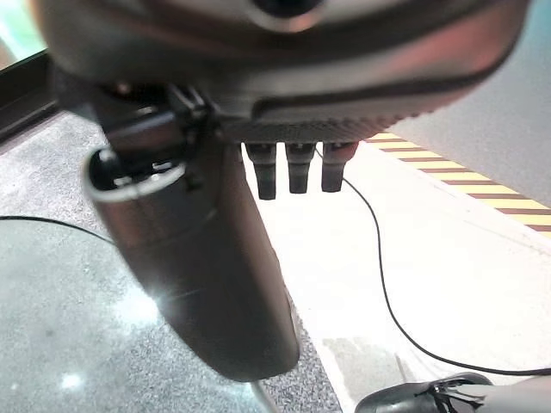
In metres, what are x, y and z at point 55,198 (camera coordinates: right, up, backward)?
(-0.553, 0.039, -0.662)

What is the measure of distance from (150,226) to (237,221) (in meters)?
0.025

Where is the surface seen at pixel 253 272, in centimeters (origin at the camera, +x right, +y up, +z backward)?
(-0.7, -2.0, -8.9)

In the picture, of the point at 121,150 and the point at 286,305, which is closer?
the point at 121,150

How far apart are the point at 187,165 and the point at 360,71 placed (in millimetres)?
43

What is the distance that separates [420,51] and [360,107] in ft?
0.050

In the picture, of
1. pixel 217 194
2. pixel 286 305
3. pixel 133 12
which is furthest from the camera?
pixel 286 305

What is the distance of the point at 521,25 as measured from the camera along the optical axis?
5.9 centimetres

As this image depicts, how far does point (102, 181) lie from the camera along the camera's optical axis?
0.065 metres

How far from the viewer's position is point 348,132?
0.227ft

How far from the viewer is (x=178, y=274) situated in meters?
0.078

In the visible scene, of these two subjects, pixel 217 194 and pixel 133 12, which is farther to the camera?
pixel 217 194

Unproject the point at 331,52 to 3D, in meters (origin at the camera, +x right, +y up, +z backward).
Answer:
(0.012, 0.033, -0.054)

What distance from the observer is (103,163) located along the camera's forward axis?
0.065m

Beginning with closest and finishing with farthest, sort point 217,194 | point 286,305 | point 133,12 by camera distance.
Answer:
point 133,12 < point 217,194 < point 286,305

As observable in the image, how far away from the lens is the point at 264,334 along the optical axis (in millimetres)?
103

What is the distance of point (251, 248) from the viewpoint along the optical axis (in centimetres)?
8.7

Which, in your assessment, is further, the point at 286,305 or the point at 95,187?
the point at 286,305

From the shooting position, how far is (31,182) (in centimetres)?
70.8

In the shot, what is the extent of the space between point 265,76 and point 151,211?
0.042 m

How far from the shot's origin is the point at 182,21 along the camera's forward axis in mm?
47

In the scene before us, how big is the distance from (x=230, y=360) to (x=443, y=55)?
0.391 ft

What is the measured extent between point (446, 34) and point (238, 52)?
4.3cm
